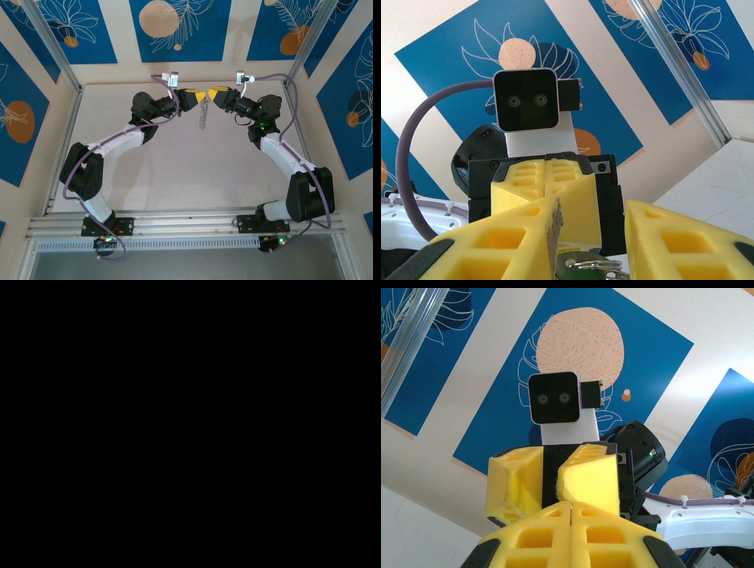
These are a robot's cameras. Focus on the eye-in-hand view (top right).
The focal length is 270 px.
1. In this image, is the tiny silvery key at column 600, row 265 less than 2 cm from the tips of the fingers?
No.
